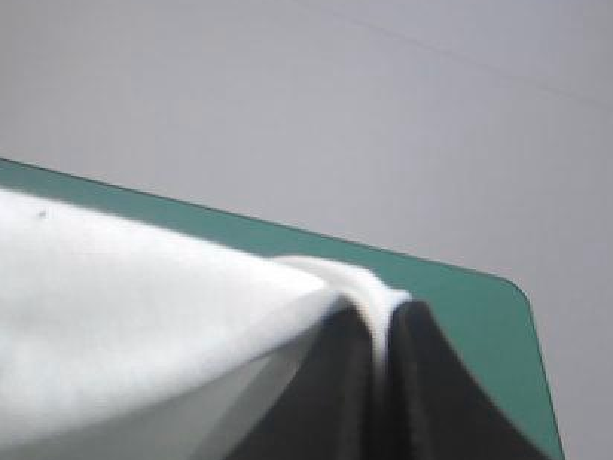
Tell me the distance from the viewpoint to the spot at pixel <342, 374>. 3.7 inches
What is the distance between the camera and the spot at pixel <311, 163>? 30.8 inches
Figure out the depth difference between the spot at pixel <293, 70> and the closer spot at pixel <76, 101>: 6.3 inches
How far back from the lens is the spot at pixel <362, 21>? 39.3 inches
